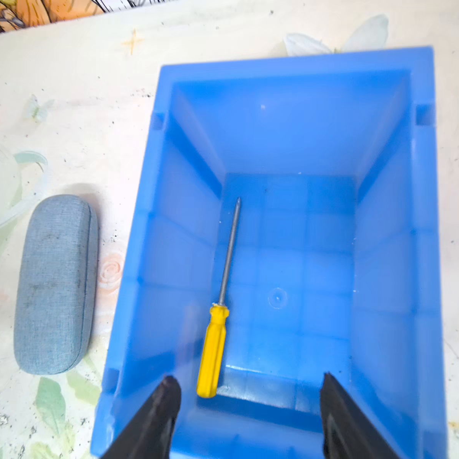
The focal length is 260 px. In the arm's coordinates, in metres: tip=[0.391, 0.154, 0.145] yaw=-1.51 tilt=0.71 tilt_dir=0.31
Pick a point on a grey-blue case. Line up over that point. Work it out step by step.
Grey-blue case: at (54, 306)
Where the gripper would land: (277, 337)
Gap right in the picture ≈ -0.196 m
Gap up in the picture ≈ 0.026 m
Picture right, in the arm's axes = (cos(yaw), sin(yaw)) = (cos(-1.51), sin(-1.51)) = (0.061, -0.998)
Picture up, in the arm's axes = (-sin(yaw), cos(yaw)) = (0.998, 0.061)
Move = gap right × picture right + gap up × picture up = -0.196 × (0.061, -0.998) + 0.026 × (0.998, 0.061) = (0.014, 0.197) m
Target = tip + move = (0.391, 0.154) + (0.014, 0.197) = (0.405, 0.351) m
Distance to move = √(0.014² + 0.197²) = 0.197 m
Lined up to begin with (within 0.02 m)? 0.197 ≥ 0.02, so no
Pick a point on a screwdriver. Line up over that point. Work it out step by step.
Screwdriver: at (210, 365)
Where the gripper would land: (277, 337)
Gap right in the picture ≈ -0.054 m
Gap up in the picture ≈ -0.020 m
Picture right, in the arm's axes = (cos(yaw), sin(yaw)) = (cos(-1.51), sin(-1.51)) = (0.061, -0.998)
Picture up, in the arm's axes = (-sin(yaw), cos(yaw)) = (0.998, 0.061)
Move = gap right × picture right + gap up × picture up = -0.054 × (0.061, -0.998) + (-0.020) × (0.998, 0.061) = (-0.023, 0.053) m
Target = tip + move = (0.391, 0.154) + (-0.023, 0.053) = (0.368, 0.207) m
Distance to move = √((-0.023)² + 0.053²) = 0.058 m
Lined up to begin with (within 0.02 m)? 0.058 ≥ 0.02, so no
